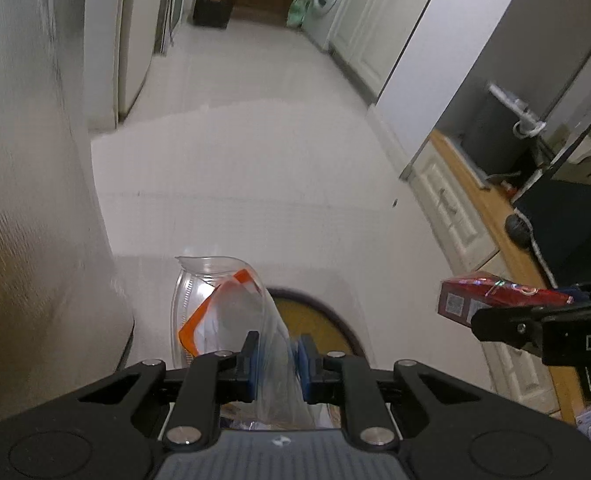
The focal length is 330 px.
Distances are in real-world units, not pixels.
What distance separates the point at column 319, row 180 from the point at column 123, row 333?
75cm
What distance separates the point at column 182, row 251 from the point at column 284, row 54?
157cm
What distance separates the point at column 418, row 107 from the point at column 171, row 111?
93cm
